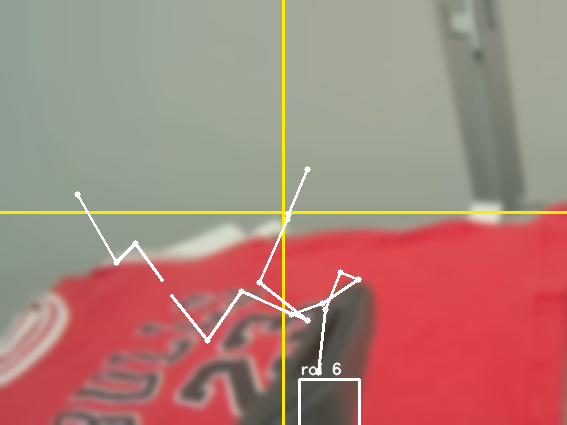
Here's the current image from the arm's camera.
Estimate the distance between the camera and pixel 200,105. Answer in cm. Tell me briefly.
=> Roughly 83.1 centimetres from the viewpoint.
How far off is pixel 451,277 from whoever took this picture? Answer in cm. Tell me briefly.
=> Looks like 35.6 centimetres.
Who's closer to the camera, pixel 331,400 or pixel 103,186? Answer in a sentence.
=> Pixel 331,400 is closer to the camera.
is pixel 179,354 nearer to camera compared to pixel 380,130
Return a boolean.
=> True
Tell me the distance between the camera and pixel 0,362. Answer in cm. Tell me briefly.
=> About 45.9 centimetres from the camera.
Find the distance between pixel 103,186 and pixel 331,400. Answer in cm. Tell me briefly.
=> Roughly 91.2 centimetres in a straight line.
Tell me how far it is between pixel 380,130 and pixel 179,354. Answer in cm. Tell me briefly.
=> Straight line: 45.0 centimetres.
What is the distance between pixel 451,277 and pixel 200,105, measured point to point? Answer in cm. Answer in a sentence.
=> They're about 54.9 centimetres apart.
